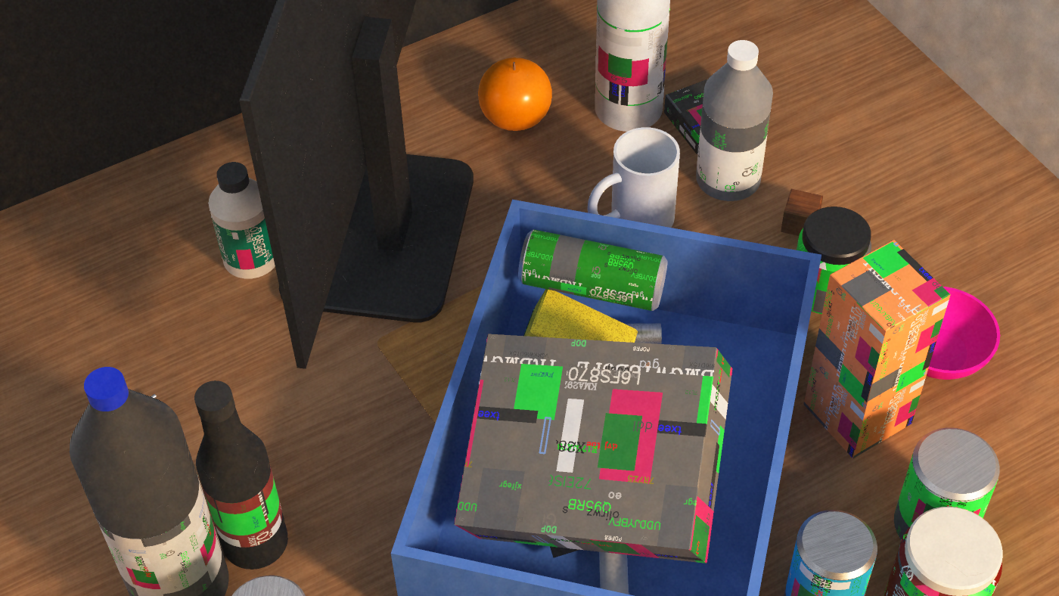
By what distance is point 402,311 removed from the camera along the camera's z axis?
164.9 centimetres

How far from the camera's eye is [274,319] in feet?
5.446

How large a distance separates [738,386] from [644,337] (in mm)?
102

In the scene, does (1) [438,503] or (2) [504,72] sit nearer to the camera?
(1) [438,503]

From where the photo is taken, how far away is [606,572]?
144.6 cm

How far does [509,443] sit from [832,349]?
0.312m

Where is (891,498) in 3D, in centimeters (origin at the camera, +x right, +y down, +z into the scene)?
(33.4, 18.6, 152.0)

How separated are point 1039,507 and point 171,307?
86.7 cm

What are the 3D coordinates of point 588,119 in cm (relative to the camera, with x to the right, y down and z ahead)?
(6.5, -19.8, 182.6)

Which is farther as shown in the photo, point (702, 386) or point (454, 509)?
point (454, 509)

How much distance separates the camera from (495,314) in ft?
5.144

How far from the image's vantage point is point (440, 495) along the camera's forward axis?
4.814 feet

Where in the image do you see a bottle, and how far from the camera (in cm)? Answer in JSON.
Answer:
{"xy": [734, 126], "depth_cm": 166.0}

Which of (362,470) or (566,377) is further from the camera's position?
(362,470)

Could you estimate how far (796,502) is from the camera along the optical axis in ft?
4.982

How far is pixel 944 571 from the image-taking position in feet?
4.409

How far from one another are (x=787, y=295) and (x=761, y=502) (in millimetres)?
208

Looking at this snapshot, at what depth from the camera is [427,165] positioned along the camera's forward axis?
5.815 feet
